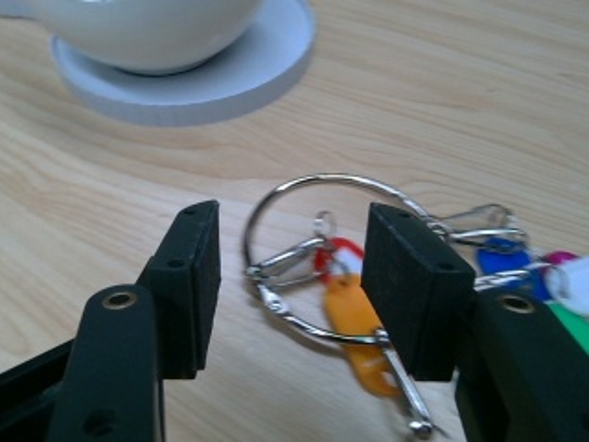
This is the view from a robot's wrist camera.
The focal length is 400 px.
For this image, determine the depth of the spot at <565, 234>. Answer: 194mm
For this image, determine the depth of the spot at <70, 323>. Answer: 152mm
For this image, determine the depth of the bowl located at <148, 28>. Answer: 173mm
